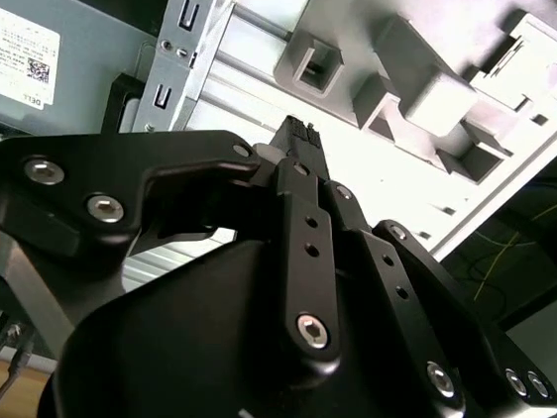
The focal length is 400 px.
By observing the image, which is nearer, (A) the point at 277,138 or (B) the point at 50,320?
(B) the point at 50,320

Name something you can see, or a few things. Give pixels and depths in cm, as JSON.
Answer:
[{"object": "plate", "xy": [417, 68], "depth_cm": 22.4}]

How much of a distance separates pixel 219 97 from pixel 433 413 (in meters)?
0.328

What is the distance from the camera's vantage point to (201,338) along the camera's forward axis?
0.066m

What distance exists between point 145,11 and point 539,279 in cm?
189.7

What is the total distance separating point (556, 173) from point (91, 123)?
1522 mm

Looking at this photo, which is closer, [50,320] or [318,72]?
[50,320]

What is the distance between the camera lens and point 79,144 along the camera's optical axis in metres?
0.086

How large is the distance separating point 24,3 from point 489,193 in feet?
1.375

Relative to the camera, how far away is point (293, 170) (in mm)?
126

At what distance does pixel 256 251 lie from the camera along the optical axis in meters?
0.092

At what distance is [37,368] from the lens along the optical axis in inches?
38.67

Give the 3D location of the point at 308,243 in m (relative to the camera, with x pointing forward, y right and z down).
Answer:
(0.092, 0.007, 0.008)

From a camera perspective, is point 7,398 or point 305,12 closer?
point 305,12

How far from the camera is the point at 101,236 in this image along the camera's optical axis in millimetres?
70

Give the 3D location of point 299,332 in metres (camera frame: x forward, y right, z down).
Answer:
(0.067, 0.004, 0.021)

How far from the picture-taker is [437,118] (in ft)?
0.686

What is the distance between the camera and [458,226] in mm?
444
